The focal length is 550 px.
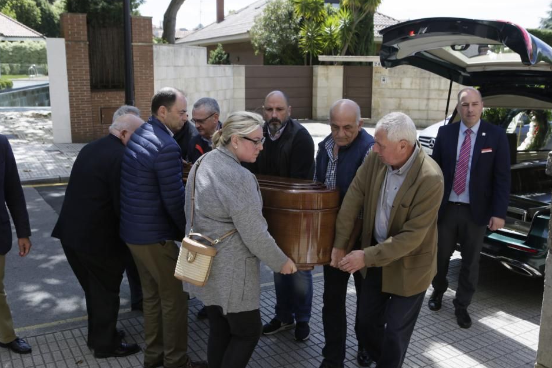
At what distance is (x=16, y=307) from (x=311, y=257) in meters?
3.18

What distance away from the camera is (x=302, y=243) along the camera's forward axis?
126 inches

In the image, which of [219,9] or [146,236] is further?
[219,9]

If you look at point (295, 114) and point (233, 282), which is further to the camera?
point (295, 114)

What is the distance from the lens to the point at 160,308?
398 cm

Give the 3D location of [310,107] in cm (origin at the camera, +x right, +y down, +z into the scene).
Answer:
(135, -302, 2143)

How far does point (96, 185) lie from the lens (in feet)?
12.7

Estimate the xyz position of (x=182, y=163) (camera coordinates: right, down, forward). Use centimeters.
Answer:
(-70, -16, 411)

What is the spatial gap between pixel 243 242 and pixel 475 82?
3805 millimetres

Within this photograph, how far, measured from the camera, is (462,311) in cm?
480

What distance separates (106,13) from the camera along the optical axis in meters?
14.0

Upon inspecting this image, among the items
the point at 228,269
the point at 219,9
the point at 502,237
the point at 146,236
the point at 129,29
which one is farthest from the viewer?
the point at 219,9

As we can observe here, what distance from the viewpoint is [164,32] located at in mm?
19183

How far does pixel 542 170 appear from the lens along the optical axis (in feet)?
21.6

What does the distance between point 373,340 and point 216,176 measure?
1.68 metres

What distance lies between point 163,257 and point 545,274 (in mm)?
2377

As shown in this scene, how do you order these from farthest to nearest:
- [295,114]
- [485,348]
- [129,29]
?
[295,114] → [129,29] → [485,348]

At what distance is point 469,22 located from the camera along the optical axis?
411 centimetres

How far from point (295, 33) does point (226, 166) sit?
22468 mm

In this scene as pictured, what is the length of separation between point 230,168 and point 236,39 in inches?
1185

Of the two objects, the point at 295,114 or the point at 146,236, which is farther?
the point at 295,114

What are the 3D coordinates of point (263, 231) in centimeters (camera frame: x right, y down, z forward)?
(-7, 26, 301)

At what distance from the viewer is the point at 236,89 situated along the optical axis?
2001cm
